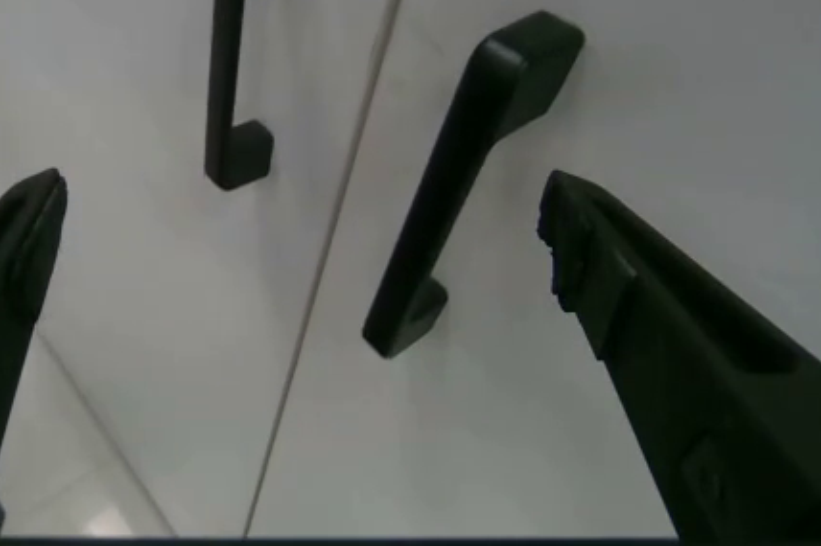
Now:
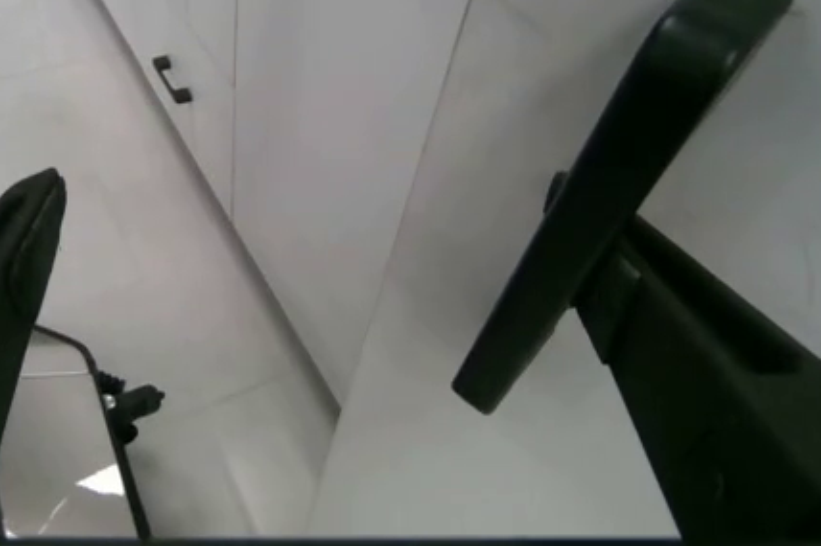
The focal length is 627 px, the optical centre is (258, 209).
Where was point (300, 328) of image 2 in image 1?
[107, 417]
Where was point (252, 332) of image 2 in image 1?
[67, 418]
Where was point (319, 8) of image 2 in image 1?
[37, 95]
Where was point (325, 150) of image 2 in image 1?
[78, 243]
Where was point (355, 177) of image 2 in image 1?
[108, 275]
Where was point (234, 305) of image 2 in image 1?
[46, 390]
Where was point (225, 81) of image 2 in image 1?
out of view
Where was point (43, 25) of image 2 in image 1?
out of view
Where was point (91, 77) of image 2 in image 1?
out of view
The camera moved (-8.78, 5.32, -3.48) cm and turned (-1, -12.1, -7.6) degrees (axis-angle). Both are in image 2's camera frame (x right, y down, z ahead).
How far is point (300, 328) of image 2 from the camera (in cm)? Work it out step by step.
In image 1: (107, 417)
Lens distortion: small
With the camera's turn undone = (107, 417) rotated by (1, 12.1, 7.6) degrees = (218, 386)
Parallax in x = 218 − 300 = -82 px
Pixels from centre = 218 − 258 = -40 px
Depth = (focal length × move right − pixels from centre × move ahead) / parallax = (627 × (-8.78) − (-40) × (-3.48)) / (-82) = (-5505.06 − 139.2) / (-82) = -5644.26 / (-82) = 68.8 cm
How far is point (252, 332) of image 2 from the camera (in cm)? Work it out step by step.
In image 1: (67, 418)
Lens distortion: small
With the camera's turn undone = (67, 418) rotated by (1, 12.1, 7.6) degrees = (182, 380)
Parallax in x = 182 − 252 = -70 px
Pixels from centre = 182 − 258 = -76 px
Depth = (focal length × move right − pixels from centre × move ahead) / parallax = (627 × (-8.78) − (-76) × (-3.48)) / (-70) = (-5505.06 − 264.48) / (-70) = -5769.54 / (-70) = 82.4 cm
